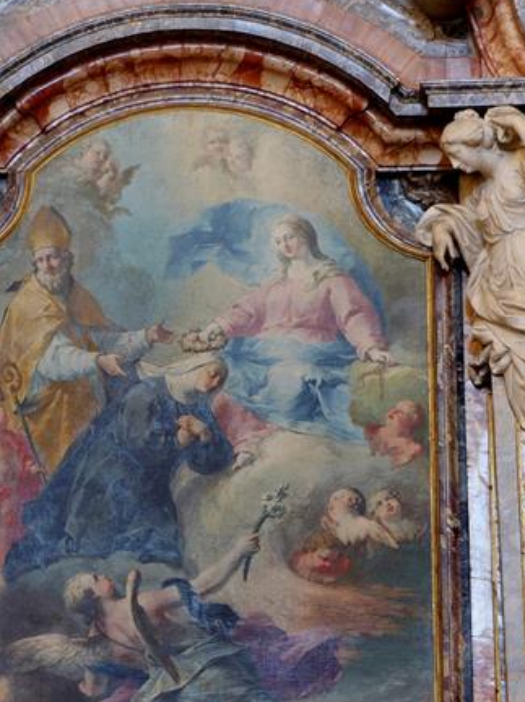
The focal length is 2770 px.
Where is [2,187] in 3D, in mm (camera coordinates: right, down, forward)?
(-1012, -635, 10795)

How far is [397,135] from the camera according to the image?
35.4ft

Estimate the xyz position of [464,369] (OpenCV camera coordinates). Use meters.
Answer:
(0.76, 0.07, 10.54)

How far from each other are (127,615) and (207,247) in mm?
1495

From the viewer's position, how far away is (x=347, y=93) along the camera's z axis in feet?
35.4

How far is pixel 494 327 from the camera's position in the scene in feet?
34.2

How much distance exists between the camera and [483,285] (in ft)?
34.3

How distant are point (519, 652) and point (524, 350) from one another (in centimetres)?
114

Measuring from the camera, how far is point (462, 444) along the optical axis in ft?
34.3

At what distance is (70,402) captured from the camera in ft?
34.5

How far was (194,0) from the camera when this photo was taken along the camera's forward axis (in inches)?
428

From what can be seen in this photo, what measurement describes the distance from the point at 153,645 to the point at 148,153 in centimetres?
197

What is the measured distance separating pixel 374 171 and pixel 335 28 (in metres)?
0.57

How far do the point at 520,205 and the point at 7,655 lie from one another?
8.41 ft

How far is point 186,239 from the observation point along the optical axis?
1076 centimetres

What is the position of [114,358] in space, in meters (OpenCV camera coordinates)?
(-0.57, 0.03, 10.59)

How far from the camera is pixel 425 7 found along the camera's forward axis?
1089 centimetres

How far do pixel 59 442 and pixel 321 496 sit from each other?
1.01 meters
